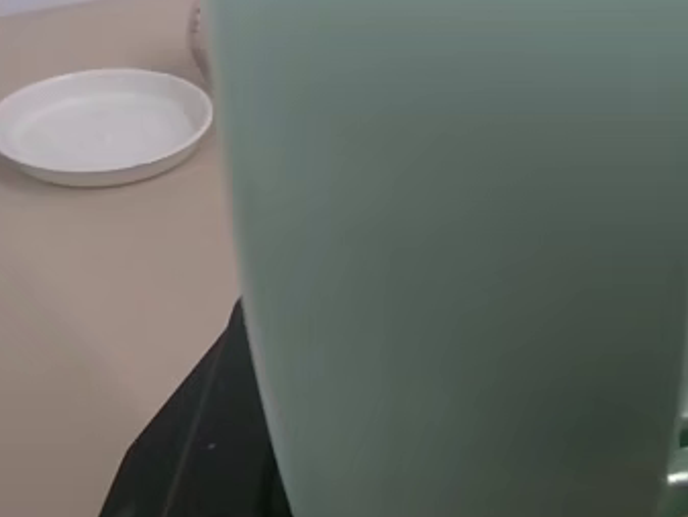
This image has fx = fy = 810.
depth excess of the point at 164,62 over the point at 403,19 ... 18.0 inches
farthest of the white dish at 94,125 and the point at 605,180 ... the white dish at 94,125
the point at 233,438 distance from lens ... 2.7 inches
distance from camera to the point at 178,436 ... 2.8 inches
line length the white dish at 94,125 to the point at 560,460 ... 16.1 inches
